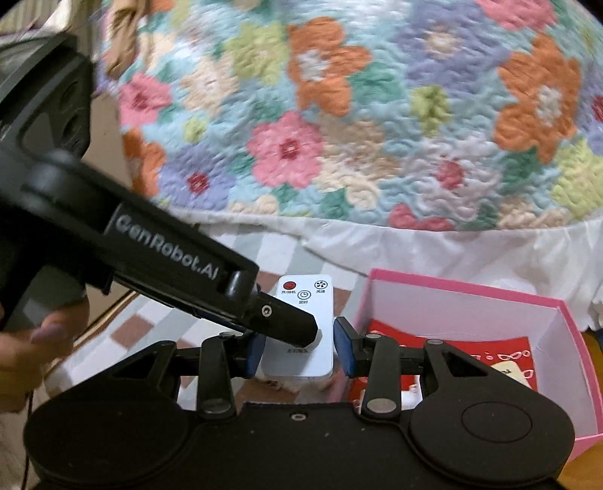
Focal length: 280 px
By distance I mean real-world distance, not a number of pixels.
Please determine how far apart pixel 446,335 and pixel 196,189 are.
Somewhere around 52 cm.
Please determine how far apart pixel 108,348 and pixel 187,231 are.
Somewhere around 45 cm.
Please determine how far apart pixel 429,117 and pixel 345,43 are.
Somewhere around 17 cm.
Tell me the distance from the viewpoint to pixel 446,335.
It's roughly 34 cm from the lens.
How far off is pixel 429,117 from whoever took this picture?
I'd estimate 30 cm.
